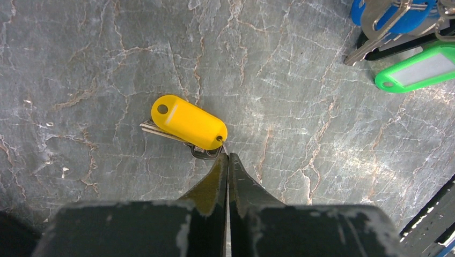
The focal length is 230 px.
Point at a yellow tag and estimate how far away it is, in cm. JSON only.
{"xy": [179, 117], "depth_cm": 13.2}
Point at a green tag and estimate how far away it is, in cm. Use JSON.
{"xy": [425, 69], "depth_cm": 12.4}
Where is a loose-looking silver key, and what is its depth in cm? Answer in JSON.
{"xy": [380, 37], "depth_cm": 11.1}
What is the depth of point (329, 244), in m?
0.03
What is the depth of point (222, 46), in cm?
12.9
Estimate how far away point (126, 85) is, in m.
0.13
